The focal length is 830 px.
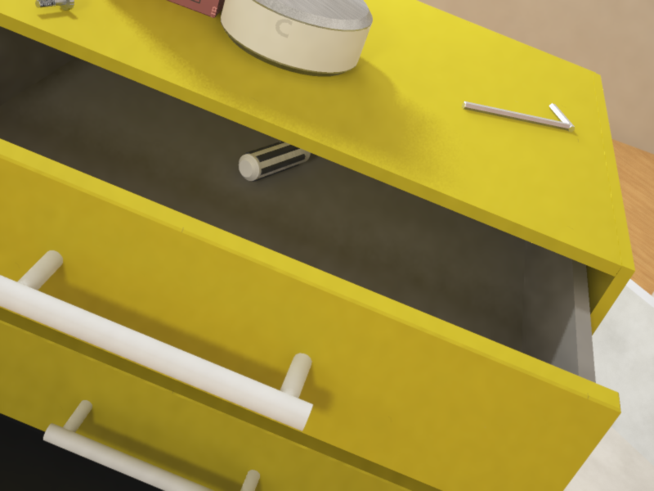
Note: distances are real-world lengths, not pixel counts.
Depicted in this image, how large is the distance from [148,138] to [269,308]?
22.8 centimetres

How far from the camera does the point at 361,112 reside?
0.45m

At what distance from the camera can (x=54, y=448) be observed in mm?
637

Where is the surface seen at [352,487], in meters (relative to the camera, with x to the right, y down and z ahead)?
(0.016, 0.147, 0.504)

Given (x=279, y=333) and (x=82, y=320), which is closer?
(x=82, y=320)

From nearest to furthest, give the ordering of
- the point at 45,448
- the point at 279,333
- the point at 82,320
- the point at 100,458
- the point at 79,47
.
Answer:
1. the point at 82,320
2. the point at 279,333
3. the point at 79,47
4. the point at 100,458
5. the point at 45,448

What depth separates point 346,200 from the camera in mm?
543

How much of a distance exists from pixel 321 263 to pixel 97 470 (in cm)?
28.3

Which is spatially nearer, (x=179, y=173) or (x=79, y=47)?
(x=79, y=47)

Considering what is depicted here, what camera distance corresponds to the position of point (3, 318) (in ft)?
1.65

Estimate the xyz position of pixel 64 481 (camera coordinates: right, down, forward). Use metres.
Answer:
(-0.195, 0.175, 0.617)

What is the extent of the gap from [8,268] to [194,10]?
0.683 feet

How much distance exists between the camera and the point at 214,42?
0.47 metres

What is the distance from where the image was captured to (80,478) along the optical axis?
2.047 feet

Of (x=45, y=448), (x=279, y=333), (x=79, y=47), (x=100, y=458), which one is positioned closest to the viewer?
(x=279, y=333)

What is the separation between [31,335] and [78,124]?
13.1 centimetres

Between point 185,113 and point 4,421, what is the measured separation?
283mm

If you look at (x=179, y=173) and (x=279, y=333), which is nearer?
(x=279, y=333)

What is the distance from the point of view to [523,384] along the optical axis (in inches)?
12.98

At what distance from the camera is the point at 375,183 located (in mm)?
575

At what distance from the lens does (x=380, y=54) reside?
53.4 cm

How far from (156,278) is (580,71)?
42.9 centimetres

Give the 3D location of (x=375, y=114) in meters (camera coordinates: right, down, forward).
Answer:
(0.027, -0.071, 0.456)
